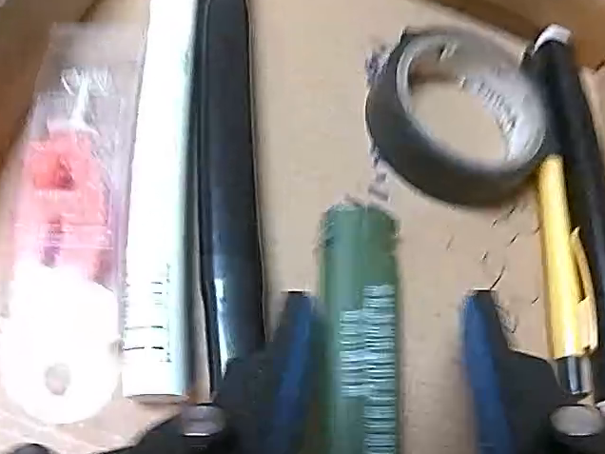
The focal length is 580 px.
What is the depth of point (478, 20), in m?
0.226
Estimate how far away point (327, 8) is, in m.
0.199
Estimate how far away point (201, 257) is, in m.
0.129
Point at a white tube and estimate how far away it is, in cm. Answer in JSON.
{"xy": [160, 167], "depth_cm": 13.3}
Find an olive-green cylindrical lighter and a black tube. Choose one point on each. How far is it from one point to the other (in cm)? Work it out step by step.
Olive-green cylindrical lighter: at (360, 358), depth ≈ 12.6 cm
Black tube: at (226, 167), depth ≈ 14.1 cm
Offset in the image plane ≈ 5.4 cm
Depth offset = 14.1 − 12.6 = 1.5 cm
Total distance = √(offset in the image plane² + depth offset²) = √(5.4² + 1.5²) = 5.6 cm
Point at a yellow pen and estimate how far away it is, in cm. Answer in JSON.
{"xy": [565, 263], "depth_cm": 16.7}
